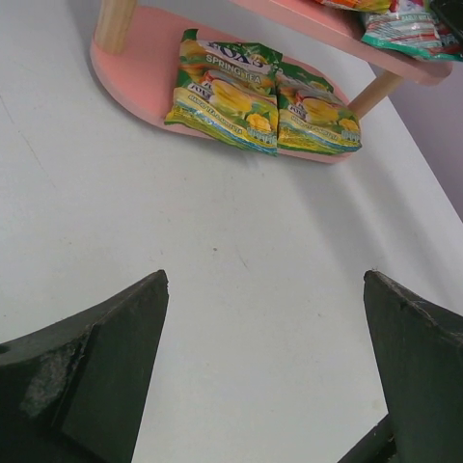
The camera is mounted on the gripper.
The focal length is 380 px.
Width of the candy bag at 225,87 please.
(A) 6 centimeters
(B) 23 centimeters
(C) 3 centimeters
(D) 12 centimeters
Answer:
(D)
